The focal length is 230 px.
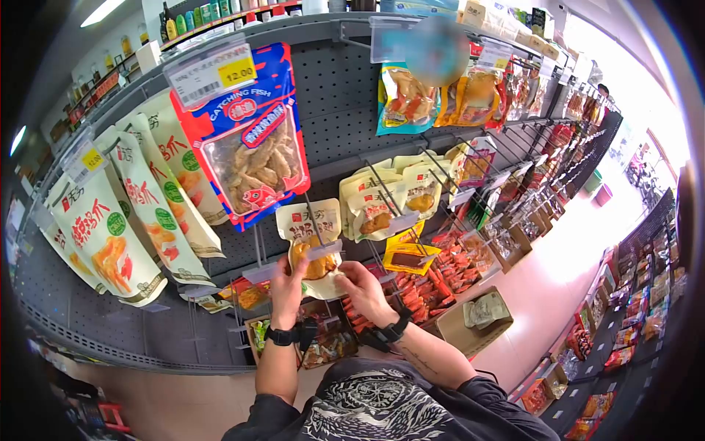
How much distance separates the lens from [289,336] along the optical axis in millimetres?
365

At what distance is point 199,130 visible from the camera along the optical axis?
211 millimetres

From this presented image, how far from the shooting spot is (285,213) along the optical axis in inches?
17.05

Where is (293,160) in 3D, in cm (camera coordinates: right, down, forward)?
(-8.9, -8.6, 33.9)

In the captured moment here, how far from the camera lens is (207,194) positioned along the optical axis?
309mm

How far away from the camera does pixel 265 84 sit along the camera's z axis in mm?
235

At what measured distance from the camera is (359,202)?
19.53 inches

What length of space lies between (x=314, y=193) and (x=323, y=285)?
0.231 metres

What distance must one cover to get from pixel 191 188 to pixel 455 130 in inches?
25.35

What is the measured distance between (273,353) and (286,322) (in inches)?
3.03

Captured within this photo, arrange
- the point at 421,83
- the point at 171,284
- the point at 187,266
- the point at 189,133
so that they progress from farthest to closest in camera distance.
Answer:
1. the point at 171,284
2. the point at 421,83
3. the point at 187,266
4. the point at 189,133

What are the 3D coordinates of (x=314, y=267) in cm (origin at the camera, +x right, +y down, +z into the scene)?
(-6.8, 9.7, 41.9)

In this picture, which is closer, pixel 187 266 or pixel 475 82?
pixel 187 266

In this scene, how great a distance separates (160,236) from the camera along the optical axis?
0.211 m

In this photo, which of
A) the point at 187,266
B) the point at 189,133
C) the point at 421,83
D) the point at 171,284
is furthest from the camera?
the point at 171,284

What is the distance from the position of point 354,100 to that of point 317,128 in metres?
0.093

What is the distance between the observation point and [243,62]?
0.116 metres

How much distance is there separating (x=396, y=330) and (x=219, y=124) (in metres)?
0.426

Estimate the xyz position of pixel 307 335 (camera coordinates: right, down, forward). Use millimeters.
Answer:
(-83, 234, 393)

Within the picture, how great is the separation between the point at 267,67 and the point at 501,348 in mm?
2058

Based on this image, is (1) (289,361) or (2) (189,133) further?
(1) (289,361)

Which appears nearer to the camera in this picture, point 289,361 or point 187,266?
point 187,266

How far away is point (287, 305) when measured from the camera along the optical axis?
0.371m
